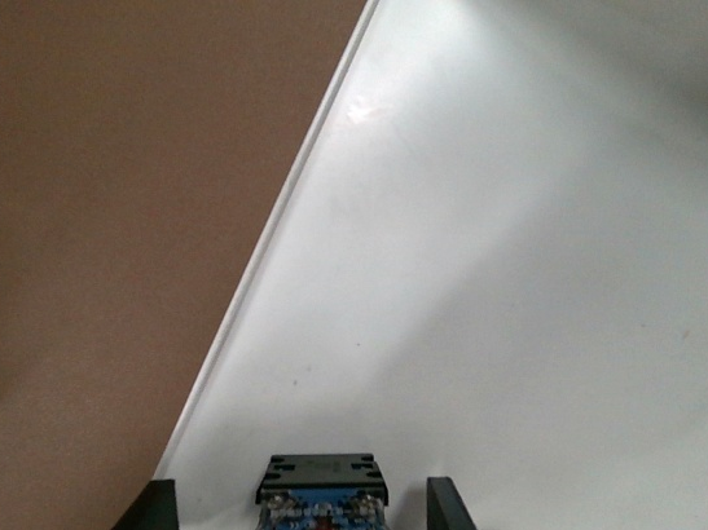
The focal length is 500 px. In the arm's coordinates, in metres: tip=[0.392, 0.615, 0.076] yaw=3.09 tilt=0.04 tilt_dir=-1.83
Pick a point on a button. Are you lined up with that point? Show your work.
Button: at (321, 522)
Spot straight below the gripper: (302, 494)
Error right in the picture ≈ 0.006 m
Error up in the picture ≈ -0.001 m
Picture right, in the arm's axes = (cos(yaw), sin(yaw)) = (cos(3.09), sin(3.09)) = (-0.999, 0.052)
Picture up, in the arm's axes = (-sin(yaw), cos(yaw)) = (-0.052, -0.999)
Move = error right · picture right + error up · picture up = 0.006 · (-0.999, 0.052) + (-0.001) · (-0.052, -0.999) = (-0.006, 0.001) m
Goal = tip + move = (0.392, 0.615) + (-0.006, 0.001) = (0.386, 0.616) m
Length of the move = √((-0.006)² + 0.001²) = 0.006 m
Lined up (within 0.02 m)? 0.006 < 0.02, so yes
